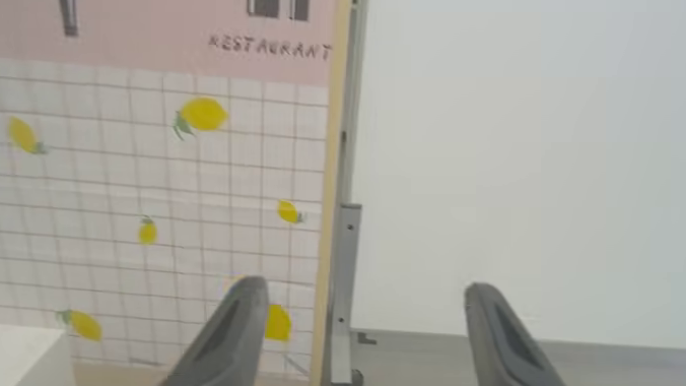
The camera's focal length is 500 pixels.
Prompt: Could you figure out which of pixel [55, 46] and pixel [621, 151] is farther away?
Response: Pixel [621, 151].

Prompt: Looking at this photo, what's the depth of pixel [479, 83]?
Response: About 36.9 inches.

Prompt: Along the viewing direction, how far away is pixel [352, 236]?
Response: About 40.0 inches.

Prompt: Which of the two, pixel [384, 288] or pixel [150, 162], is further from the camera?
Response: Pixel [384, 288].

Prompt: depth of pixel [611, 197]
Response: About 39.2 inches.

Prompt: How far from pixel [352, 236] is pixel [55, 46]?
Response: About 23.4 inches.

